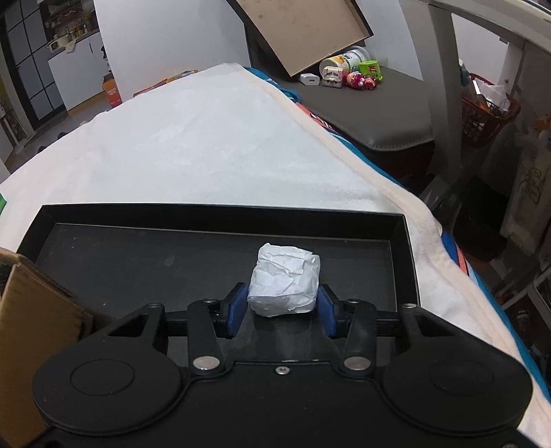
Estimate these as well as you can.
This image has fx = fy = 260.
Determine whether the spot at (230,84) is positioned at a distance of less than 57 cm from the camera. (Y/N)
Y
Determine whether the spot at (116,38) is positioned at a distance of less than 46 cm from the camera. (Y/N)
N
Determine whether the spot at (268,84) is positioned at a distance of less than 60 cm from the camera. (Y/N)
Y
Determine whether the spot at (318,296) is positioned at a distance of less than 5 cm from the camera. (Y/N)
N
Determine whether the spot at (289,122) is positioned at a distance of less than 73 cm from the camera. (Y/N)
Y
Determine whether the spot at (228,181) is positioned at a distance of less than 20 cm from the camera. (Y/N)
N
